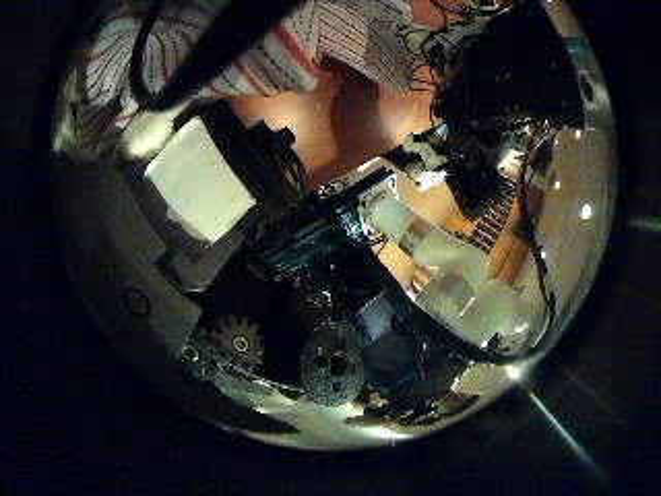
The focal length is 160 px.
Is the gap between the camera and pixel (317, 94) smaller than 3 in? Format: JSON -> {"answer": false}
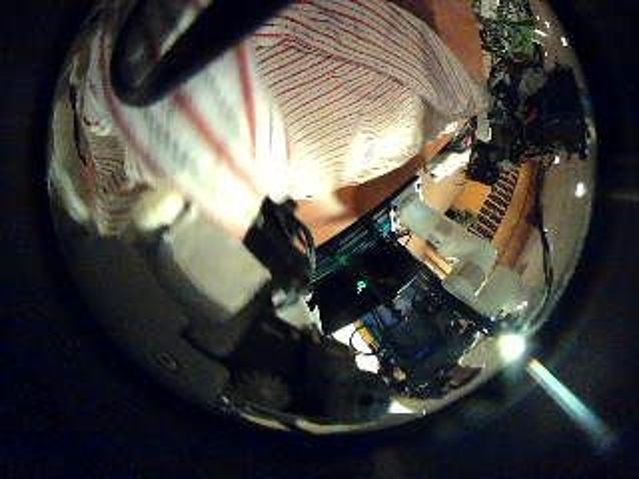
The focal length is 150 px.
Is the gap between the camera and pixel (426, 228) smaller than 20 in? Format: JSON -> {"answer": true}
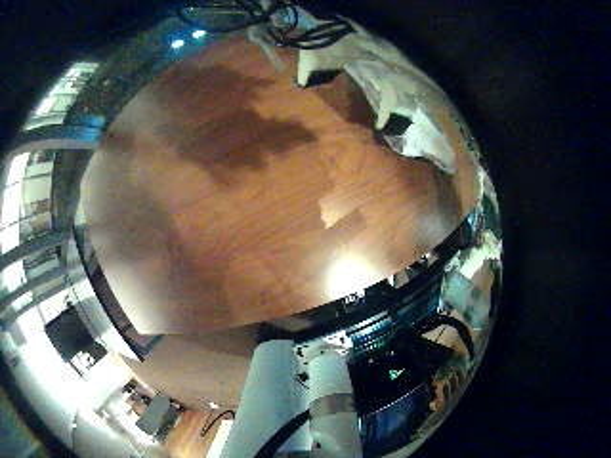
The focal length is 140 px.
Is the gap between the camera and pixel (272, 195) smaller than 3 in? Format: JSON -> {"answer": false}
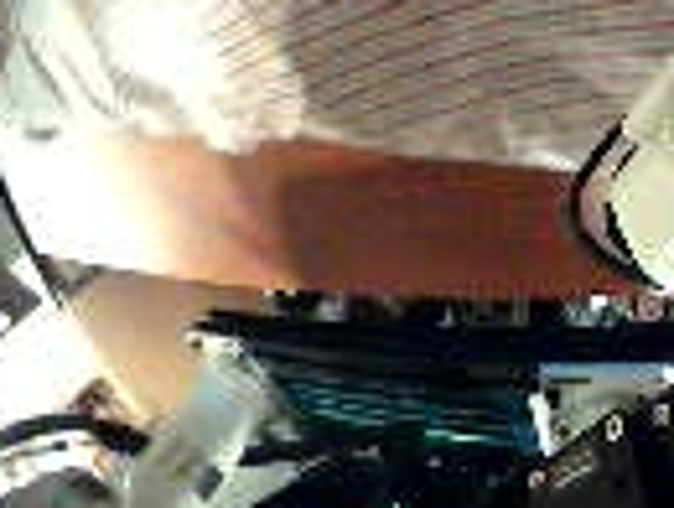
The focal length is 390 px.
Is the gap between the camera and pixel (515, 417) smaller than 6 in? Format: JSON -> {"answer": false}
